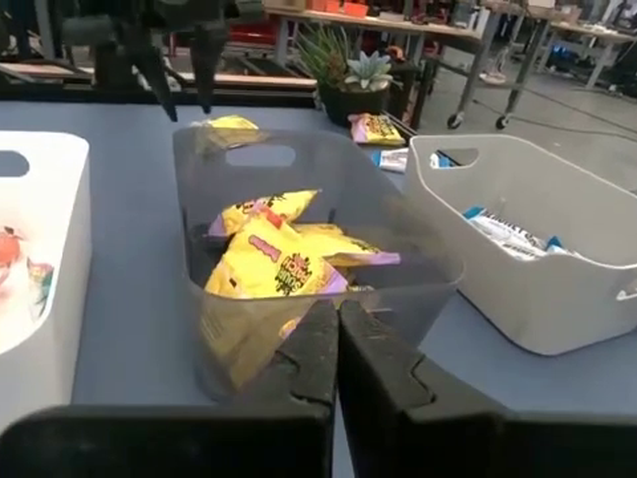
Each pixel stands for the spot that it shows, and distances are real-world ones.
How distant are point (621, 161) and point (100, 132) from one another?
3.666 meters

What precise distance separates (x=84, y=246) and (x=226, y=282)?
0.096 metres

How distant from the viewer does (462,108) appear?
3.253 metres

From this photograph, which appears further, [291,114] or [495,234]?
[291,114]

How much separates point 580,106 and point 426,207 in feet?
14.902

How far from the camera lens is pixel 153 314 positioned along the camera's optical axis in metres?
0.265

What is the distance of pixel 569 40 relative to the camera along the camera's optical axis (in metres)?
4.261

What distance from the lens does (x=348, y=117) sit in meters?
0.589

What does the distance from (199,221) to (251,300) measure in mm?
188

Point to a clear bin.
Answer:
(402, 308)

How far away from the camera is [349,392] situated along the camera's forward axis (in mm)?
86

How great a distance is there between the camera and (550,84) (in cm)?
432.3

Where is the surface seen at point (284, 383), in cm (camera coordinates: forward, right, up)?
(6.4, -0.5, -2.1)

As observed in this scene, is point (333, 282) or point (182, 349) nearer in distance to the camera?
point (333, 282)

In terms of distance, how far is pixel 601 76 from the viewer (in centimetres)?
434.1

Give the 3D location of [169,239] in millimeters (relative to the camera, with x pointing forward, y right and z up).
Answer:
(332, -116, -1)

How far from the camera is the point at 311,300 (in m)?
0.177

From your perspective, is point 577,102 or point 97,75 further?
point 577,102
